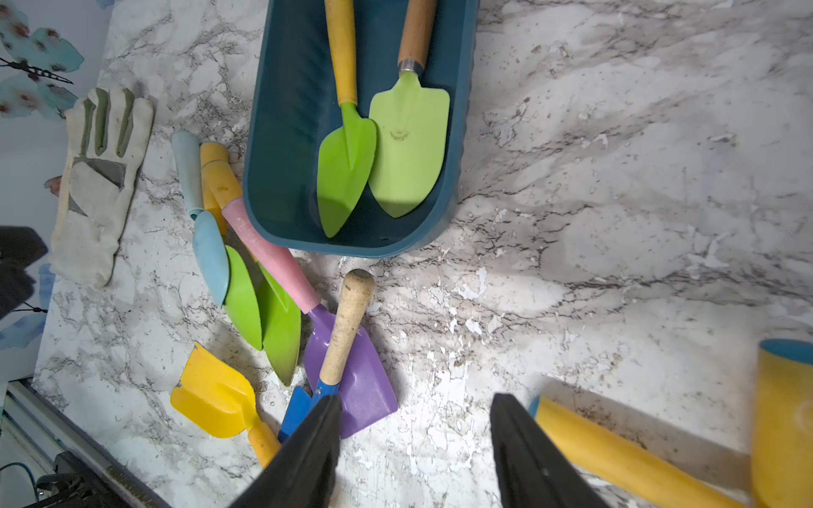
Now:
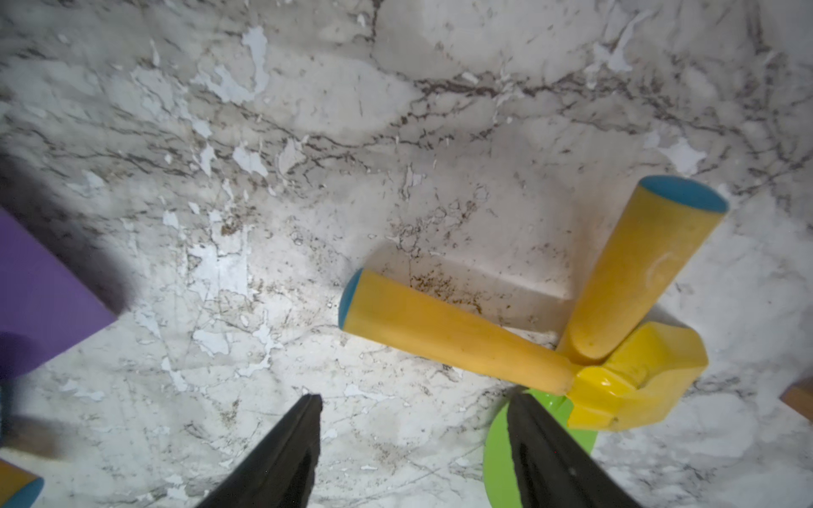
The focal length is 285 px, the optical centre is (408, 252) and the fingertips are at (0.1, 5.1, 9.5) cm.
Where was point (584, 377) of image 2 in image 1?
out of view
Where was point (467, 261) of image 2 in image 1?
[622, 400]
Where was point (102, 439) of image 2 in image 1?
[361, 501]
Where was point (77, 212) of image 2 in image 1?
[392, 349]
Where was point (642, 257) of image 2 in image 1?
[785, 404]
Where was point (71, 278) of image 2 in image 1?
[388, 382]
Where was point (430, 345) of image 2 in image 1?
[599, 461]
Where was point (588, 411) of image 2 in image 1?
out of view
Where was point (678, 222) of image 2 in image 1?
[803, 376]
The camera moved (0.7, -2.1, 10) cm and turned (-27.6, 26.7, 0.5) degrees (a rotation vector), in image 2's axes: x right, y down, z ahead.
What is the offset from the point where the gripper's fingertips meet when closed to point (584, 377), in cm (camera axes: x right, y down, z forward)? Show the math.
Match in image 1: out of view, so can't triangulate
Estimated depth ≈ 12.8 cm
Right of the camera ≈ 7.9 cm
Down from the camera ≈ 5.2 cm
From the fingertips = (right, down, depth) - fingertips = (7.9, 5.2, 12.8) - (0.1, 5.1, 9.5) = (7.8, 0.1, 3.3) cm
Between the fingers? no
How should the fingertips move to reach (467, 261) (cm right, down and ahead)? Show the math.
Match in image 1: (622, 400)
Lens distortion: small, but non-square pixels can throw off triangulation
Estimated depth ≈ 13.1 cm
Right of the camera = (x - centre x) × depth / focal length = (467 - 408) × 13.1 / 285 = 2.7 cm
Down from the camera = (y - centre y) × depth / focal length = (261 - 252) × 13.1 / 285 = 0.4 cm
From the fingertips = (right, down, depth) - fingertips = (2.7, 0.4, 13.1) - (0.1, 5.1, 9.5) = (2.6, -4.7, 3.6) cm
Between the fingers? no
